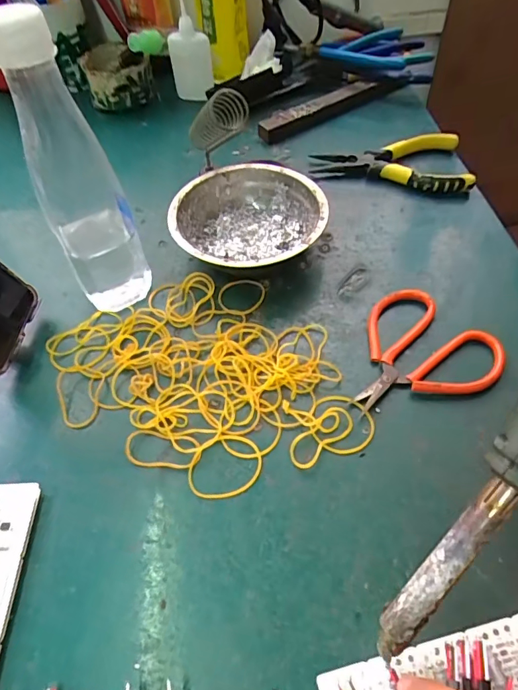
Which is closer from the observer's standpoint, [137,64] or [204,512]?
[204,512]

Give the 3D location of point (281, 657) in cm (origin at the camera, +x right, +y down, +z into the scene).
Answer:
(1.1, 15.3, 22.0)

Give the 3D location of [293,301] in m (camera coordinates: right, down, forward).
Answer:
(0.028, -0.035, 0.357)

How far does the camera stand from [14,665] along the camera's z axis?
0.22 m

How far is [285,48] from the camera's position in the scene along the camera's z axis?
512 mm

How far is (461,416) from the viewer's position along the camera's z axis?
29.2 cm

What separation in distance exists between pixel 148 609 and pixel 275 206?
0.32 m

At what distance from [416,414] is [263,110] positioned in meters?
0.37

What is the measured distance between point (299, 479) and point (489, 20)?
55.6cm

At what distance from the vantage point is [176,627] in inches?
9.06

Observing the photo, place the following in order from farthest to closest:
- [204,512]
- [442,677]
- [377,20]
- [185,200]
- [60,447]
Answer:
[377,20], [185,200], [60,447], [204,512], [442,677]

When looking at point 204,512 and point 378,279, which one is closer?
point 204,512

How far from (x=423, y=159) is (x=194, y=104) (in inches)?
10.58

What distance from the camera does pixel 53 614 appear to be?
23.6 centimetres

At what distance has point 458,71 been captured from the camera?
0.62 meters

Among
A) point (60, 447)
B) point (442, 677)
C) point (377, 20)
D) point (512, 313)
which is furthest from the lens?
point (377, 20)

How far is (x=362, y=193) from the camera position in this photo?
42.2 cm

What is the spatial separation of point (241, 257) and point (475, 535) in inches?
10.05

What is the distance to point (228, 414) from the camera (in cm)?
30.1

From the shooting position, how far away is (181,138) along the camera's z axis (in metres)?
0.49

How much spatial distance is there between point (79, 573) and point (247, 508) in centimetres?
9.8

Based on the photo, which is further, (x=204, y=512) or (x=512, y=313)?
(x=512, y=313)

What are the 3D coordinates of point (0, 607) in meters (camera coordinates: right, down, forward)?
(-0.134, 0.136, 0.233)
